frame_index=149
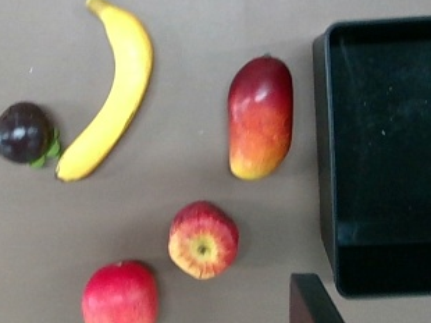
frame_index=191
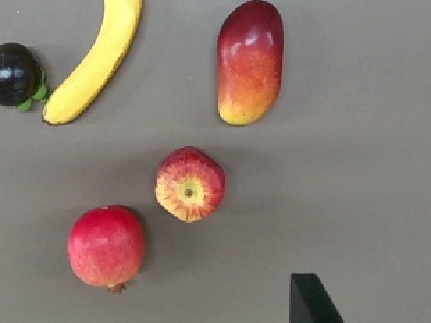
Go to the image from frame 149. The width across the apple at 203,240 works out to 6.9 cm.
